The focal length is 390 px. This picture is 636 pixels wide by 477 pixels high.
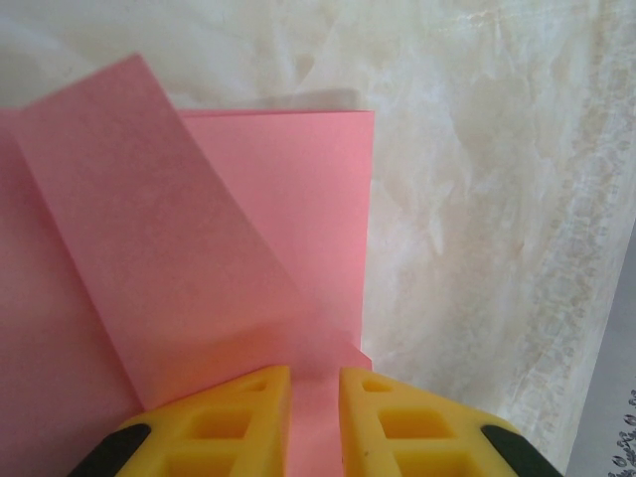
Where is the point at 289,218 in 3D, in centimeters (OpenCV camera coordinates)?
(-0.5, -0.6, 9.7)

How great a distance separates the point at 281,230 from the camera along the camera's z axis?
0.313 ft

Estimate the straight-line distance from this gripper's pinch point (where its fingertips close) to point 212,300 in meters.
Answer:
0.032

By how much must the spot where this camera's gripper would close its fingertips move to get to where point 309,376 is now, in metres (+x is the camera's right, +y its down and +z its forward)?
(-0.001, 0.003, 0.014)

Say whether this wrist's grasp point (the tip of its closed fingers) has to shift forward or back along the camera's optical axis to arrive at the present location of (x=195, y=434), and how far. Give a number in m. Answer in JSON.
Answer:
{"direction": "back", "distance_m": 0.025}

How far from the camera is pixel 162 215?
0.074 m

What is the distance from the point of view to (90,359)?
6.3 centimetres

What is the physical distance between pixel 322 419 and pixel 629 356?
1.879 feet

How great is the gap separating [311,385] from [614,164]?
33.3cm

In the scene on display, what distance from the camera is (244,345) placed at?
9.3 cm

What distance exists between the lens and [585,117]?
0.227 meters

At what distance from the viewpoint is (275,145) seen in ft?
0.285

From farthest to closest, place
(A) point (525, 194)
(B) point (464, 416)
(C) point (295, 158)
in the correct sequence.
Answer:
(A) point (525, 194) > (C) point (295, 158) > (B) point (464, 416)

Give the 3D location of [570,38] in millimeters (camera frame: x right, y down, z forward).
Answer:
(123, -96, 183)

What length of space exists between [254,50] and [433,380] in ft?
0.450

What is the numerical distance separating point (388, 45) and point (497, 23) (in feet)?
0.205

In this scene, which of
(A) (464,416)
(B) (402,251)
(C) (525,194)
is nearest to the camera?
(A) (464,416)

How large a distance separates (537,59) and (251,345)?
0.532 feet

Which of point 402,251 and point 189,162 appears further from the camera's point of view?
point 402,251

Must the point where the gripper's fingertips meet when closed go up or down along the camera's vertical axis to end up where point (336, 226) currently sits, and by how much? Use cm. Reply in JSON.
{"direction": "up", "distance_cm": 3.9}

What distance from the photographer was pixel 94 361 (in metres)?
0.064

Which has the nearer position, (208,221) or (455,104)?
(208,221)

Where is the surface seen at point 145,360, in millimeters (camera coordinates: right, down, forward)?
(-32, 23, 75)

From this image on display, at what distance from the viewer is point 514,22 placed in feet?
0.460

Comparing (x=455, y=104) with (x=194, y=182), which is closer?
(x=194, y=182)

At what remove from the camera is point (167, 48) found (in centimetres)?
6.1

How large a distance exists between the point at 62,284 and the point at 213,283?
31 mm
